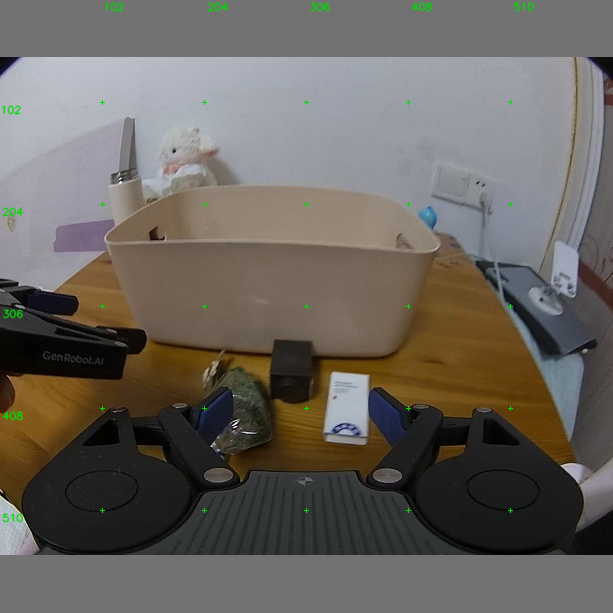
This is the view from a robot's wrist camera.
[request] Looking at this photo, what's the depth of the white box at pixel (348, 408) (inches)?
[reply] Roughly 8.2 in
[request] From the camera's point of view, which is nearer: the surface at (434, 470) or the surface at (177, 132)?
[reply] The surface at (434, 470)
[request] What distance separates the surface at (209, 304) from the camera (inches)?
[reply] Roughly 8.6 in
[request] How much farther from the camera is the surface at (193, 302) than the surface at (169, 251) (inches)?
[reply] Roughly 1.3 in
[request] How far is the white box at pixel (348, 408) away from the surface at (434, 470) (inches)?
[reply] Roughly 6.1 in
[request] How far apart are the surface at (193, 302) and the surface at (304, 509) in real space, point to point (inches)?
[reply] Roughly 7.9 in
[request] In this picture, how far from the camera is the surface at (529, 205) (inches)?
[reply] Roughly 20.2 in
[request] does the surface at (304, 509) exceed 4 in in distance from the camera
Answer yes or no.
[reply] No
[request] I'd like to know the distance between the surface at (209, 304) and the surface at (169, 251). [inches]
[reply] Roughly 2.1 in
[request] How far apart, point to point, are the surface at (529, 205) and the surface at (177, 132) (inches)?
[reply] Roughly 34.0 in
